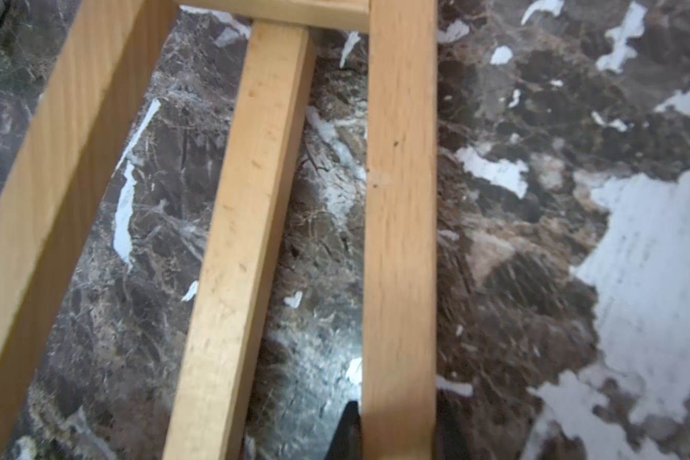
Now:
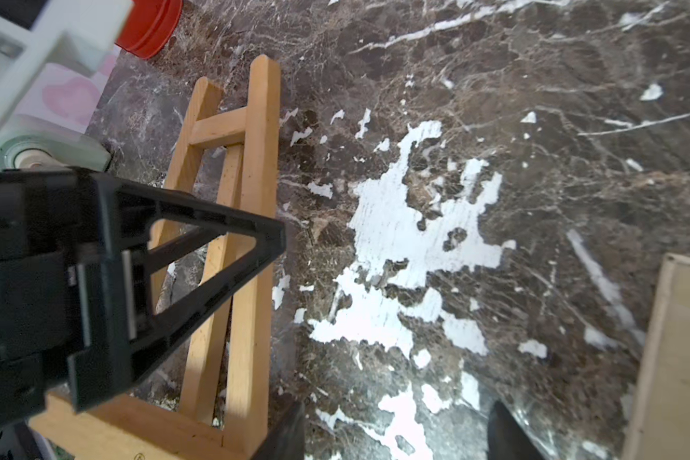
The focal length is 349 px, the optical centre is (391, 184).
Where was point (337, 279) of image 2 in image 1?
[541, 391]
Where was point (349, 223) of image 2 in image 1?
[579, 269]
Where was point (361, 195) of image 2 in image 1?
[615, 211]
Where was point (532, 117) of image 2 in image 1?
out of view
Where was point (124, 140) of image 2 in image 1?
out of view
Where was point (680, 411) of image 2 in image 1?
out of view
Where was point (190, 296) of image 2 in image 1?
moved
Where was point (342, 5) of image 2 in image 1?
out of view
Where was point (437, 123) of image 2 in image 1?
out of view
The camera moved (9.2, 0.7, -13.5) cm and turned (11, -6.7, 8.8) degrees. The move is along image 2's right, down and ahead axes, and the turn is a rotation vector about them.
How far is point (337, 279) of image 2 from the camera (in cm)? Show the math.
Same point in image 1: (541, 391)
Lens distortion: small, but non-square pixels can throw off triangulation
Depth ≈ 21.3 cm
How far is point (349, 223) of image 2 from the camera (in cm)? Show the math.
Same point in image 1: (579, 269)
Lens distortion: small
Corrected for the turn = (579, 269) rotated by (-11, 6.7, -8.8) degrees = (668, 316)
Shift in x = 668 − 349 = 319 px
Pixels from centre = 668 − 391 = 277 px
Depth = (focal length × move right − pixels from centre × move ahead) ÷ shift = (349 × 9.2 − 277 × (-13.5)) ÷ 319 = (3210.8 − (-3739.5)) ÷ 319 = 6950.3 ÷ 319 = 21.8 cm
